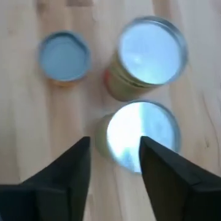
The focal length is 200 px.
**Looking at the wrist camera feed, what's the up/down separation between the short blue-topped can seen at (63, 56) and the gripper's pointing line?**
Target offset 1.3 inches up.

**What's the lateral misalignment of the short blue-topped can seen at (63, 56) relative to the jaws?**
Roughly 2.1 inches left.

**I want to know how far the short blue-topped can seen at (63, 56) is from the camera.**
9.7 inches or so.

